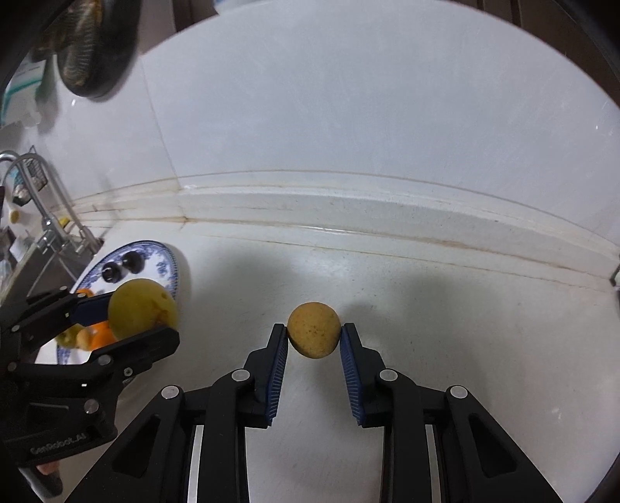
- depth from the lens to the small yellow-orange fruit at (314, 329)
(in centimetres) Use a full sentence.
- From the lens, the small yellow-orange fruit at (314, 329) is about 11.0 cm away.
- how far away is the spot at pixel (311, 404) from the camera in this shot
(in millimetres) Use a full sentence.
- The depth of the spot at pixel (311, 404) is 143 mm.
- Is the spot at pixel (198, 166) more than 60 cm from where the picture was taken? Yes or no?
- No
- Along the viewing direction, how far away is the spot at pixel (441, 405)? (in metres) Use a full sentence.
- The z-distance from the camera to the spot at pixel (441, 405) is 0.062 m.
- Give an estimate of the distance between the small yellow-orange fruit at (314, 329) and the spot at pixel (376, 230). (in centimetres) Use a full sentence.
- The vector from the small yellow-orange fruit at (314, 329) to the spot at pixel (376, 230) has a length of 16.3 cm.
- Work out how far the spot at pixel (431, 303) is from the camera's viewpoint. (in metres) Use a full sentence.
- The distance between the lens and the spot at pixel (431, 303) is 0.187 m.
